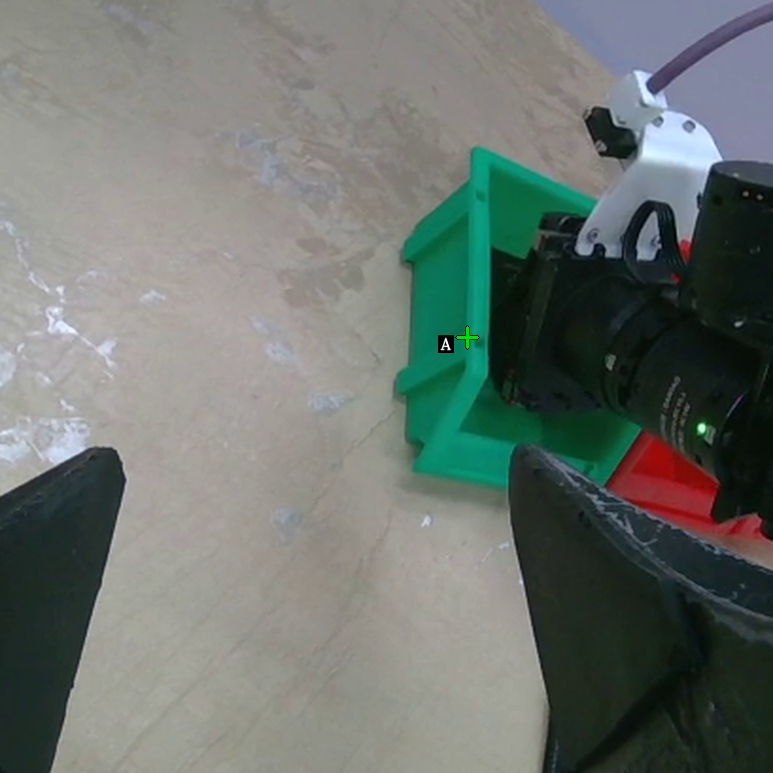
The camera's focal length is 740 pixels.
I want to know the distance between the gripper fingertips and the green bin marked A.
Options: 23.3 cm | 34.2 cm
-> 23.3 cm
